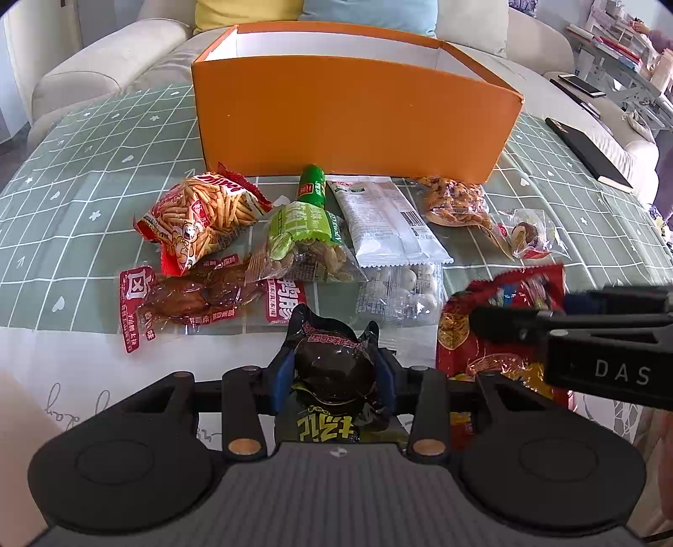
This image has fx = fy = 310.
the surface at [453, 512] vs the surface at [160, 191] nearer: surface at [453, 512]
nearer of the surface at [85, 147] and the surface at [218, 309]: surface at [218, 309]
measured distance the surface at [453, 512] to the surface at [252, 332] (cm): 16.7
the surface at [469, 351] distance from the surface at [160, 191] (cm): 29.0
